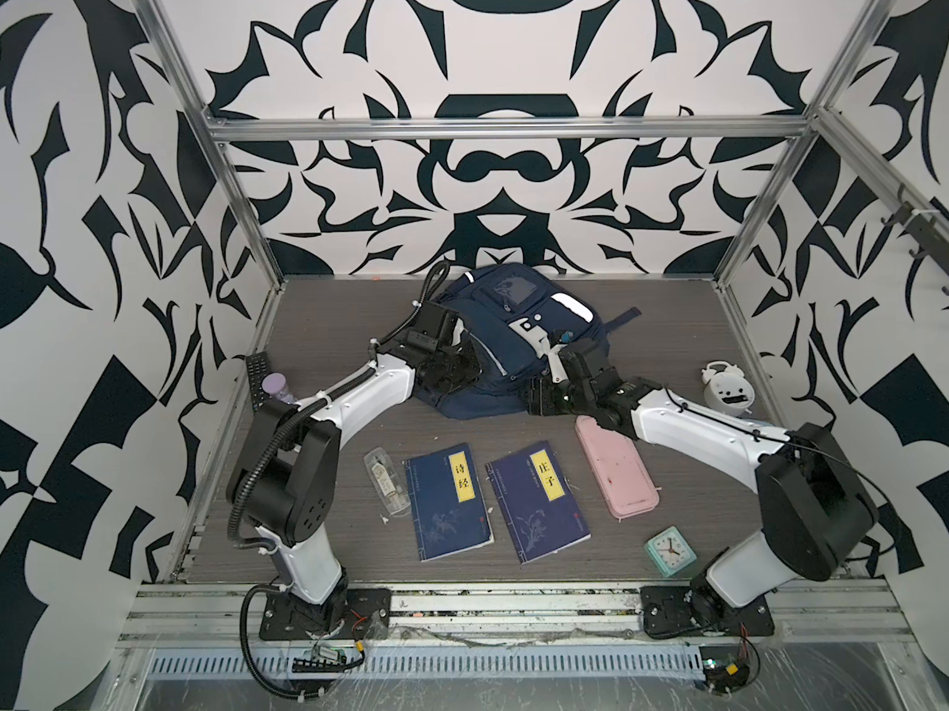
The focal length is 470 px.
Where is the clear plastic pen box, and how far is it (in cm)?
(394, 494), 86.6 cm
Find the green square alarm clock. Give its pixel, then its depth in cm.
(669, 549), 80.4 cm
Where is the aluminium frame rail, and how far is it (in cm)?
(168, 612), 77.0 cm
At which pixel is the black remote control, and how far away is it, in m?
(257, 363), 1.040 m
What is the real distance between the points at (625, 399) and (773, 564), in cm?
24.3
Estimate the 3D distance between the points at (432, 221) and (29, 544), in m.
0.899
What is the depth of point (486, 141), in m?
0.992
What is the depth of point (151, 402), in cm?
82.8
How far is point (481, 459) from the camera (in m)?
0.918
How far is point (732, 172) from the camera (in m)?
1.056
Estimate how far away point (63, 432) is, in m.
0.646
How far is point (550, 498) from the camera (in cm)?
85.9
